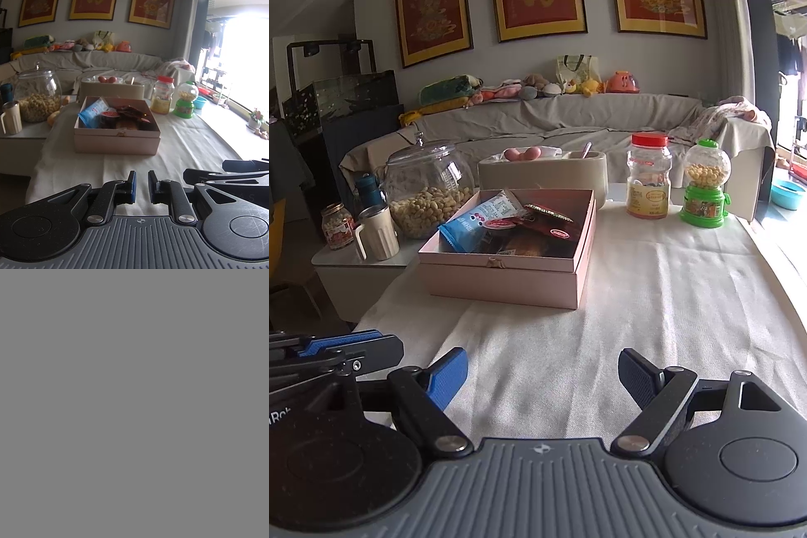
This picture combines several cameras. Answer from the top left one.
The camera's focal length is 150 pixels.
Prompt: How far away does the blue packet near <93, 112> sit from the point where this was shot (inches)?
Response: 15.8 in

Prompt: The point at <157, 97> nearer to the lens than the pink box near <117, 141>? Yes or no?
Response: no

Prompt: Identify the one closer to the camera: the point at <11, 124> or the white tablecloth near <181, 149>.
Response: the white tablecloth near <181, 149>

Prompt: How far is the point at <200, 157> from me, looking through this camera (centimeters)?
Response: 39.2 cm

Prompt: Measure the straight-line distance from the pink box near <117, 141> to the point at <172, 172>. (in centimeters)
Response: 14.2 cm

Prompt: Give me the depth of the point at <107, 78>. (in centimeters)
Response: 52.0 cm

